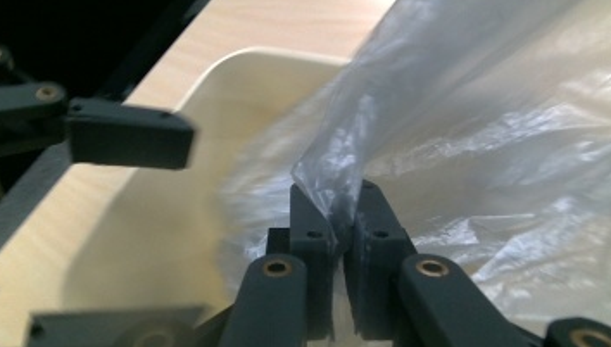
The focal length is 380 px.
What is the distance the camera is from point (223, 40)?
43.4 centimetres

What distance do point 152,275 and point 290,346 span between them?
0.186m

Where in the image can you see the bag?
[520,151]

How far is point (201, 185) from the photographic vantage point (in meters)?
0.220

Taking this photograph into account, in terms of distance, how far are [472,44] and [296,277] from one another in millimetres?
147

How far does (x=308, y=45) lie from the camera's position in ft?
1.285

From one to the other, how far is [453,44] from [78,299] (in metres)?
0.206

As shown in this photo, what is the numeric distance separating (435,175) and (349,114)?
0.218ft

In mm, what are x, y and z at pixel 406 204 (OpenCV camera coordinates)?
(47, 15, 176)

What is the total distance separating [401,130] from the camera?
163mm

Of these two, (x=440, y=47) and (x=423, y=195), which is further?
(x=423, y=195)

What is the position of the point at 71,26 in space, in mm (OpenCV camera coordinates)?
(-695, -436, 1103)

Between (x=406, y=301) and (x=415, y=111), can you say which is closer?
(x=406, y=301)

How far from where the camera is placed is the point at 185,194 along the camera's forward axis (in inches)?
8.43

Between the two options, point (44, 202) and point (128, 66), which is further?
point (128, 66)

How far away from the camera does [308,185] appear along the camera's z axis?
11.7cm

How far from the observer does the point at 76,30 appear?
1.118 m

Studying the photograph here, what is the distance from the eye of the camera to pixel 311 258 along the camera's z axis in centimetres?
7.9
